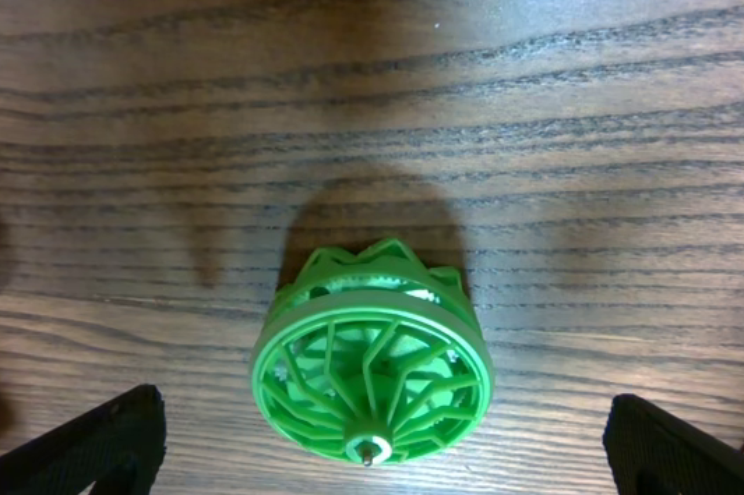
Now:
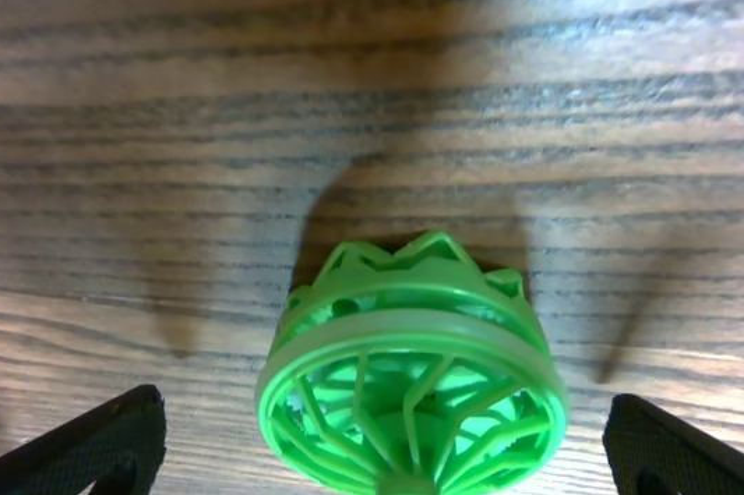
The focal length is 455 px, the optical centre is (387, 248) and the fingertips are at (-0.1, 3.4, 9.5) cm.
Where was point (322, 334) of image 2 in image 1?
[300, 311]
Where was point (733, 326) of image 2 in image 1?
[631, 312]
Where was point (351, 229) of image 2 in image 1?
[324, 237]
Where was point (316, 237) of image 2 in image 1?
[297, 244]
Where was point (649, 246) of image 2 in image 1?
[555, 246]
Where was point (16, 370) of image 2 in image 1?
[41, 367]
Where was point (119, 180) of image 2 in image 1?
[145, 201]
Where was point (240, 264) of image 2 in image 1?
[237, 267]
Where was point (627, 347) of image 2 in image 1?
[551, 332]
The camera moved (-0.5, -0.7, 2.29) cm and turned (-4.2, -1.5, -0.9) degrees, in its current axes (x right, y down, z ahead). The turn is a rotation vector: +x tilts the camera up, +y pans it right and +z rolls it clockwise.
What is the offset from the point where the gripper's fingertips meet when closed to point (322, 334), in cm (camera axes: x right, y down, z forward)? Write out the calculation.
Match in image 1: (300, 311)
Lens distortion: small
Without the rotation = (300, 311) rotated by (4.2, 1.5, 0.9) degrees = (312, 276)
Disparity in y = 276 − 334 = -58 px
Pixels from centre = 276 − 248 = 28 px
Depth = (focal length × move down − pixels from centre × move ahead) ÷ disparity = (455 × (-0.7) − 28 × 2.29) ÷ (-58) = (-318.5 − 64.12) ÷ (-58) = -382.62 ÷ (-58) = 6.6 cm
Right of the camera = (x − centre x) × depth ÷ focal length = (322 − 387) × 6.6 ÷ 455 = -0.9 cm
Down from the camera = (y − centre y) × depth ÷ focal length = (334 − 248) × 6.6 ÷ 455 = 1.2 cm
Offset = (right, down, depth) − fingertips = (-0.9, 1.2, 6.6) − (-0.1, 3.4, 9.5) = (-0.8, -2.2, -2.9) cm
Is that point where the fingertips would close? no
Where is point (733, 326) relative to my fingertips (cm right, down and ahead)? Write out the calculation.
Match in image 1: (631, 312)
Lens distortion: small
Without the rotation = (631, 312) rotated by (4.2, 1.5, 0.9) degrees = (644, 283)
Disparity in x = 644 − 733 = -89 px
Pixels from centre = 644 − 387 = 257 px
Depth = (focal length × move right − pixels from centre × move ahead) ÷ disparity = (455 × (-0.5) − 257 × 2.29) ÷ (-89) = (-227.5 − 588.53) ÷ (-89) = -816.03 ÷ (-89) = 9.2 cm
Right of the camera = (x − centre x) × depth ÷ focal length = (733 − 387) × 9.2 ÷ 455 = 7.0 cm
Down from the camera = (y − centre y) × depth ÷ focal length = (326 − 248) × 9.2 ÷ 455 = 1.6 cm
Offset = (right, down, depth) − fingertips = (7.0, 1.6, 9.2) − (-0.1, 3.4, 9.5) = (7.1, -1.8, -0.3) cm
Is that point where the fingertips would close? no
